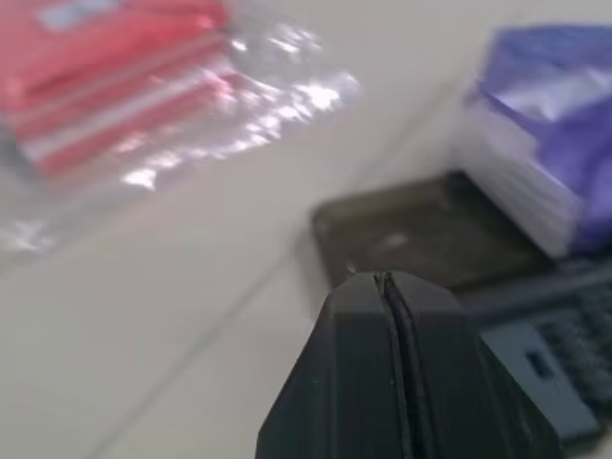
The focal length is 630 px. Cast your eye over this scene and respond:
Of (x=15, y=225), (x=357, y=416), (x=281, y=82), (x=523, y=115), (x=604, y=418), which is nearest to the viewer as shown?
(x=357, y=416)

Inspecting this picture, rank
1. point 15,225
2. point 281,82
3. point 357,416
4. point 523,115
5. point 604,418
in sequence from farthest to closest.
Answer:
point 281,82
point 15,225
point 523,115
point 604,418
point 357,416

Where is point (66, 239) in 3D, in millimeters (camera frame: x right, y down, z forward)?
(-135, 6, 358)

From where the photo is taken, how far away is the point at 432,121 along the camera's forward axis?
0.402m

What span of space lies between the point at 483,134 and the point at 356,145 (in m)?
0.109

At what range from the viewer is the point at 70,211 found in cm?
36.5

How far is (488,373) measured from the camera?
68mm

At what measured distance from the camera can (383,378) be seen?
6.5 cm

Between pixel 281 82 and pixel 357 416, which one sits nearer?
pixel 357 416

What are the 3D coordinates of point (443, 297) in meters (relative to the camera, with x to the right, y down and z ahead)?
(0.018, 0.009, 0.080)

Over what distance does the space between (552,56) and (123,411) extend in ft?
0.836

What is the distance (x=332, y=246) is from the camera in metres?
0.313

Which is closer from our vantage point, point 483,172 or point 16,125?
point 483,172

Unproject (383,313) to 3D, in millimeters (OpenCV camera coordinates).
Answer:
(9, 10, 75)

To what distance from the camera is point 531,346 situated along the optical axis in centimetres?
24.7

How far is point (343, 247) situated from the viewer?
0.311 m

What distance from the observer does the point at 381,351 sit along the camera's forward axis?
69 mm

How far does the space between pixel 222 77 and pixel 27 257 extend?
6.91 inches

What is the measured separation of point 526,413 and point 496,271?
228 mm

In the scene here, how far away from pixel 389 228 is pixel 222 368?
0.108 metres

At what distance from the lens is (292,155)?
0.394m

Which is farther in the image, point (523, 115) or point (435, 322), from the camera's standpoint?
point (523, 115)

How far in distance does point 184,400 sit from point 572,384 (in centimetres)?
15.8
